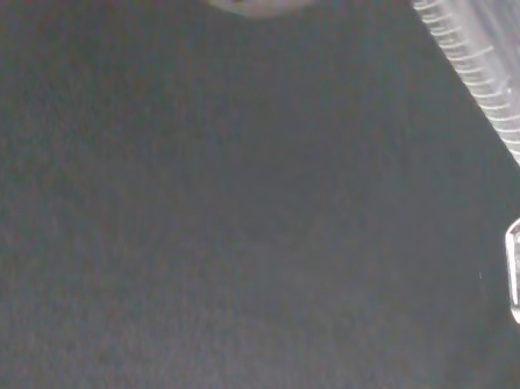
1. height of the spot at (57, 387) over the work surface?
Its height is 0.0 cm.
